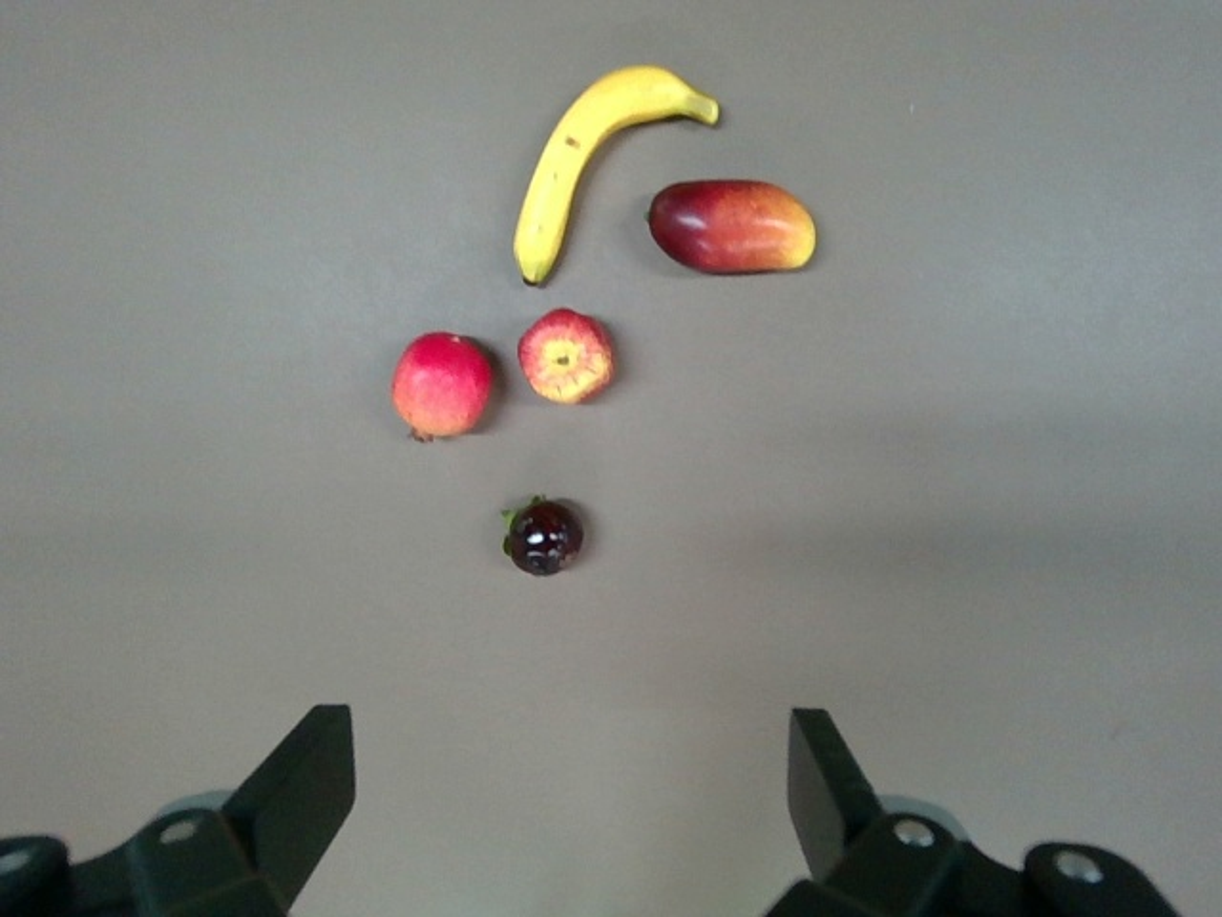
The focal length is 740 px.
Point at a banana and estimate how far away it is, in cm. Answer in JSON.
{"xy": [642, 94], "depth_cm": 53.2}
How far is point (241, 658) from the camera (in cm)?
67.1
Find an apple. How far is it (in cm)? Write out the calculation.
Pixel: (566, 358)
Edges: (543, 315), (591, 396)
Apparent size = sqrt((591 - 543)**2 + (396 - 315)**2) = 94 px
Physical size ~ 6.8 cm
Depth = focal length * physical size / apparent size = 740 * 6.8 / 94 = 53.5 cm
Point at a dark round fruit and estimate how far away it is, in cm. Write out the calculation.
Pixel: (545, 535)
Edges: (506, 535), (583, 535)
Apparent size = 583 - 506 = 77 px
Physical size ~ 6.0 cm
Depth = focal length * physical size / apparent size = 740 * 6.0 / 77 = 57.7 cm
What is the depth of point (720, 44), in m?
0.55
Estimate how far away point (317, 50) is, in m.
0.58
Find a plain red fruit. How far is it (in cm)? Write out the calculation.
Pixel: (443, 373)
Edges: (442, 331), (442, 436)
Apparent size = 436 - 331 = 105 px
Physical size ~ 7.9 cm
Depth = focal length * physical size / apparent size = 740 * 7.9 / 105 = 55.7 cm
